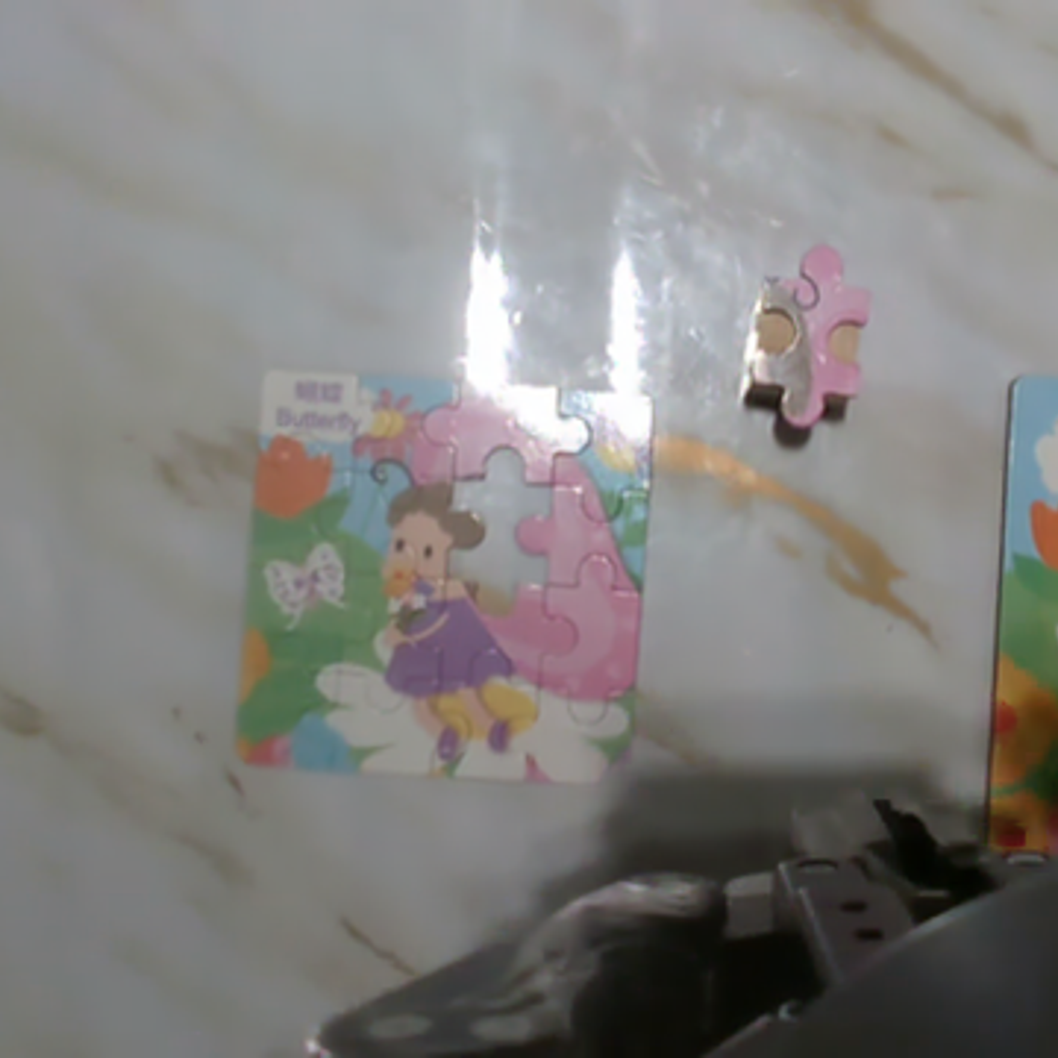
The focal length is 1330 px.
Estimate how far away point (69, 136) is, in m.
0.408
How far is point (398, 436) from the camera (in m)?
0.408
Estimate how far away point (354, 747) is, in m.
0.407
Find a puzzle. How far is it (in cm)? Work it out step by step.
Position in the image: (427, 671)
Endpoints: (250, 567), (640, 591)
Apparent size = √((640 − 250)² + (591 − 567)²) = 391 px
True size ≈ 12.0 cm
Depth = focal length × true size / apparent size = 1330 × 12.0 / 391 = 40.8 cm
